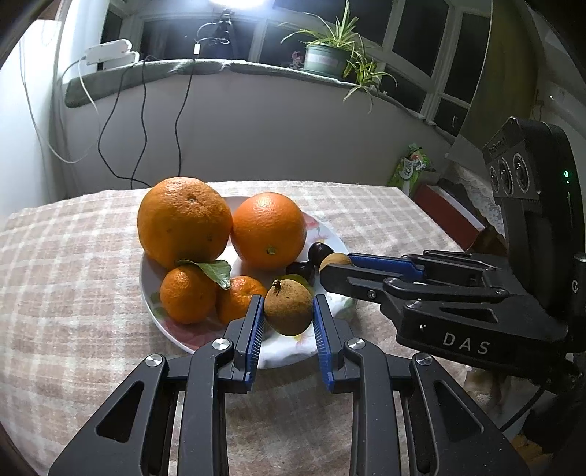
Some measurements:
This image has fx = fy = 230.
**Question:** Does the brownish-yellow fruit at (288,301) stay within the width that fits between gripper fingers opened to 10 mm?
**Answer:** No.

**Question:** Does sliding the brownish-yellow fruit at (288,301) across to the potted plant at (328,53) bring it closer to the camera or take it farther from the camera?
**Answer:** farther

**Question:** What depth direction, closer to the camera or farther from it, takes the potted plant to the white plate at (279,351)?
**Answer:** closer

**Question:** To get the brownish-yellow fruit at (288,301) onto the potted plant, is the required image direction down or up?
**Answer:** up

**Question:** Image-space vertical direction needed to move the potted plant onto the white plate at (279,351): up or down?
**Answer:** down

